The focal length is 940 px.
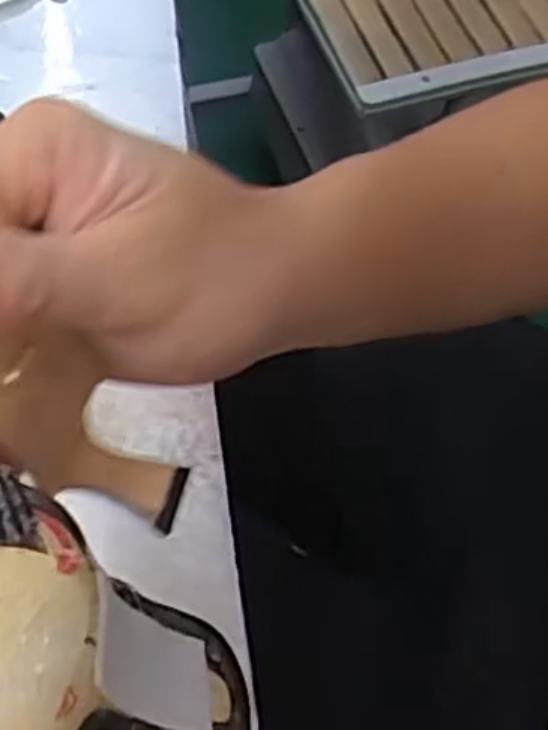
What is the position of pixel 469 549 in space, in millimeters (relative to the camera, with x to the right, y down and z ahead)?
(110, 104, 559)

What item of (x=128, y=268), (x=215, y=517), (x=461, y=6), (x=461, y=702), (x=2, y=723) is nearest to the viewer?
(x=2, y=723)

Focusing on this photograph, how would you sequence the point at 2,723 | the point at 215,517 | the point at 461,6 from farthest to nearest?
1. the point at 461,6
2. the point at 215,517
3. the point at 2,723

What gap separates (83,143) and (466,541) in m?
0.392

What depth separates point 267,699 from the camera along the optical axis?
544mm

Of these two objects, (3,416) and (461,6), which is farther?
(461,6)

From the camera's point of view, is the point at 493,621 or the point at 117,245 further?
the point at 493,621

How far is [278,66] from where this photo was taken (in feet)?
4.261

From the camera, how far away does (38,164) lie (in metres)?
0.229

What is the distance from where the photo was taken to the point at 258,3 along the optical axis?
125.2 cm

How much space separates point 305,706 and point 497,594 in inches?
4.95

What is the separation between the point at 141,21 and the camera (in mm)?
519

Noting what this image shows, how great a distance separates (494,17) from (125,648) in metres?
0.882

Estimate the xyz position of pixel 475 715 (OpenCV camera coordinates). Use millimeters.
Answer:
(109, 192, 543)

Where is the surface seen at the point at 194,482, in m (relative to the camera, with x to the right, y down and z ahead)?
(-0.035, 0.050, 0.405)

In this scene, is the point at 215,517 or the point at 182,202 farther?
the point at 215,517

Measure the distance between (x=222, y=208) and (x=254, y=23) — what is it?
3.609 ft

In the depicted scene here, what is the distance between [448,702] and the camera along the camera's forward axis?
54.7 cm

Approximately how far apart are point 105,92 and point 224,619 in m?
0.284

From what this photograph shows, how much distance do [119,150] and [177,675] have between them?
0.157 m

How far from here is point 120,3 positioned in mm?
527

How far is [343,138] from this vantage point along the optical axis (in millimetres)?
1132

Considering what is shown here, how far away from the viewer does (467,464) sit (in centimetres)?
55.7
